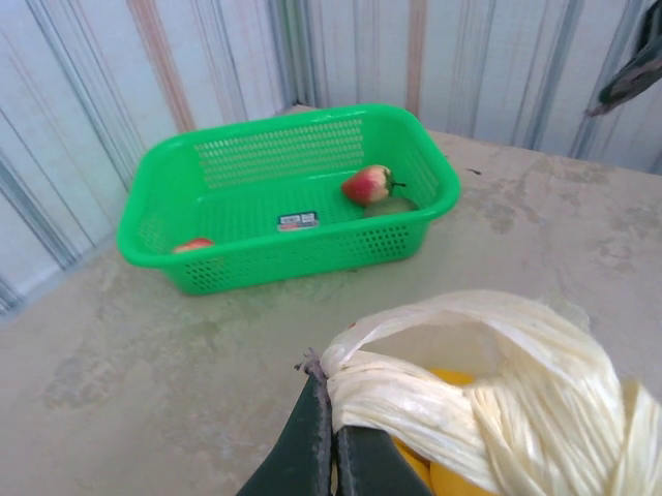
Need depth of the green basket from the camera. In cm, please. 57.5 cm
how long the green basket is (cm)? 37.4 cm
